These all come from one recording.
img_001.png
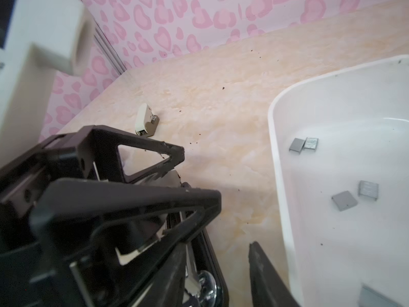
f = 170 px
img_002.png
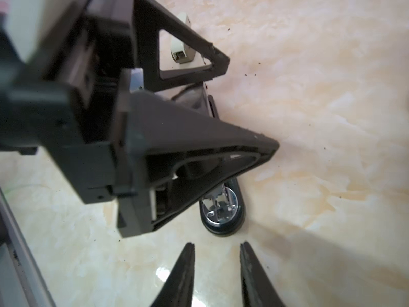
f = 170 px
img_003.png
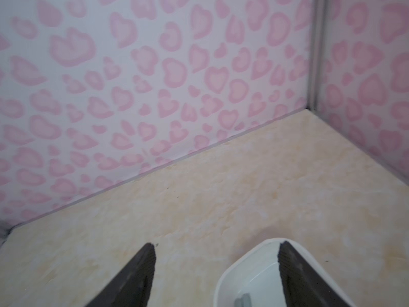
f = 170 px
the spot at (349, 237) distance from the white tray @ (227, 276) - 233 mm
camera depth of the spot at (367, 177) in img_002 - 119 mm
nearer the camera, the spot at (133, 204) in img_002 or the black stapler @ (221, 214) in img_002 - The spot at (133, 204) in img_002
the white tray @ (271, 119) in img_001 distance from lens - 166 mm
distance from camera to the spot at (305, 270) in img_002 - 111 mm
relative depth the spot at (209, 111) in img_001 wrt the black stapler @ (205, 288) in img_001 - 202 mm
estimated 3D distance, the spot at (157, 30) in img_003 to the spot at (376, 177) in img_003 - 588 mm
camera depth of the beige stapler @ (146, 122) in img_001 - 351 mm
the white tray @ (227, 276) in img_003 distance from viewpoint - 270 mm
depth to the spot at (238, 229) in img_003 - 376 mm
